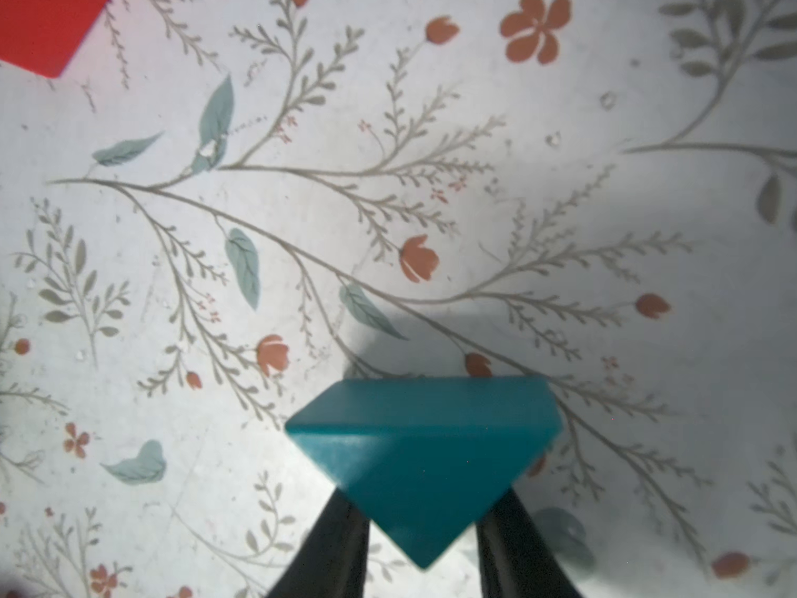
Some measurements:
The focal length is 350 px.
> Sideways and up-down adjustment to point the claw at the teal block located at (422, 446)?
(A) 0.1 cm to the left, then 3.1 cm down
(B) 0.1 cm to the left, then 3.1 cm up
B
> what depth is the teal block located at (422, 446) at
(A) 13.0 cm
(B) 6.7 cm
B
